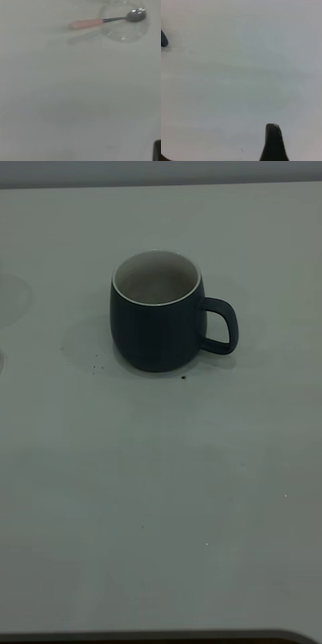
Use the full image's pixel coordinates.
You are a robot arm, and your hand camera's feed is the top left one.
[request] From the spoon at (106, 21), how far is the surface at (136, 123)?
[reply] 19.1 centimeters
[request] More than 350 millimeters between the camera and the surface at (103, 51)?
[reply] Yes
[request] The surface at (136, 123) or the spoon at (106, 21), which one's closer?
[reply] The surface at (136, 123)
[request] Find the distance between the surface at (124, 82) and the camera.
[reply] 52.0 centimeters
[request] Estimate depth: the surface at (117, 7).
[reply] 58.6 centimeters
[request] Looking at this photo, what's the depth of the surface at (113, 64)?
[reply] 53.5 centimeters
